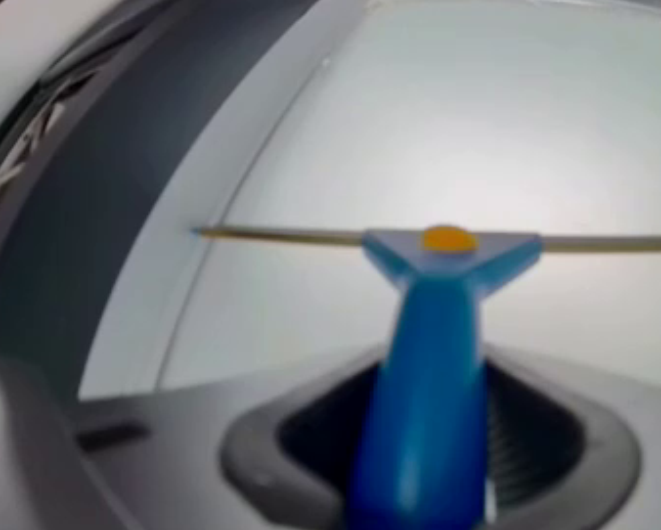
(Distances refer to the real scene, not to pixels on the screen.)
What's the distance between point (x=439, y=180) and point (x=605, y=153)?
0.124 metres

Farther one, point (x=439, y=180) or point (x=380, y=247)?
Point (x=439, y=180)

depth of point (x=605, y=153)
0.130 metres

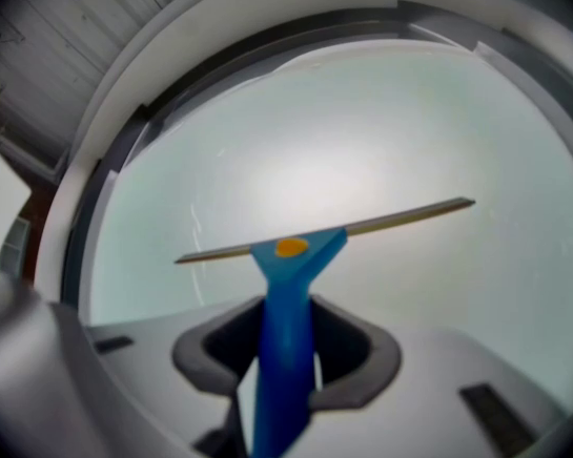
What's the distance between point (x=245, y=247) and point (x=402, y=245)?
0.161 metres

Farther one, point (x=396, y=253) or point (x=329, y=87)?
Point (x=329, y=87)

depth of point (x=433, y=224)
0.118 metres

